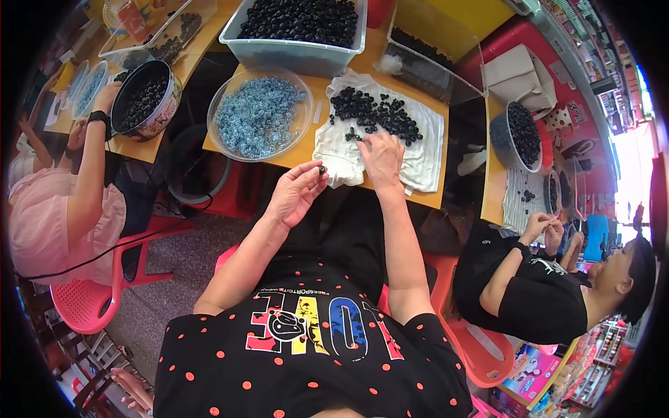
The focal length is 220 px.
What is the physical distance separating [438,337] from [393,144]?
35.8cm

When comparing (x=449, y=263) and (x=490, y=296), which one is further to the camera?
(x=449, y=263)

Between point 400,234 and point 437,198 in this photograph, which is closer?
point 400,234

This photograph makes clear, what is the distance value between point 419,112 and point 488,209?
0.339 meters

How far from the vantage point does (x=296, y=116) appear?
1.465 feet

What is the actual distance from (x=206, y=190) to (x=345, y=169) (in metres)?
0.450

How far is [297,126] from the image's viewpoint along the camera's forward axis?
448 mm

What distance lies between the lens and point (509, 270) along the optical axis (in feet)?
1.441

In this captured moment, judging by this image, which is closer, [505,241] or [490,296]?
[490,296]

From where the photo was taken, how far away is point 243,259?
33.9cm

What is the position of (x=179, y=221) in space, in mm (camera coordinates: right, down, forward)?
(-767, 72, 823)

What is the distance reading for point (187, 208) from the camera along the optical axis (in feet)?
2.731

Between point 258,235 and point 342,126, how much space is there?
30.0 cm

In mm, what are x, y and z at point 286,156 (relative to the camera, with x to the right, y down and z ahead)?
(-112, -107, 441)

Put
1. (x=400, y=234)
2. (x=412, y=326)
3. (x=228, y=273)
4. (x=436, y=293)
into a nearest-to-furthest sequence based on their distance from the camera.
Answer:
(x=412, y=326), (x=228, y=273), (x=400, y=234), (x=436, y=293)

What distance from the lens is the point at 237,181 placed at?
62.8cm

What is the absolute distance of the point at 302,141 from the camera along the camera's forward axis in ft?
1.465

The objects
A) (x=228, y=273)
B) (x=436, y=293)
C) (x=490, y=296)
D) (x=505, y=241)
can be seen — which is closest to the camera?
(x=228, y=273)

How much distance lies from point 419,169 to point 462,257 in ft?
1.345

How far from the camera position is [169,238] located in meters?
0.816

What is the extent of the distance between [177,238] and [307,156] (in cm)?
85.6

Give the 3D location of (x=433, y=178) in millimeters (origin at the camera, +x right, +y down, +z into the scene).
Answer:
(241, -73, 511)

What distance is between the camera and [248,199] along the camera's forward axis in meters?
0.763
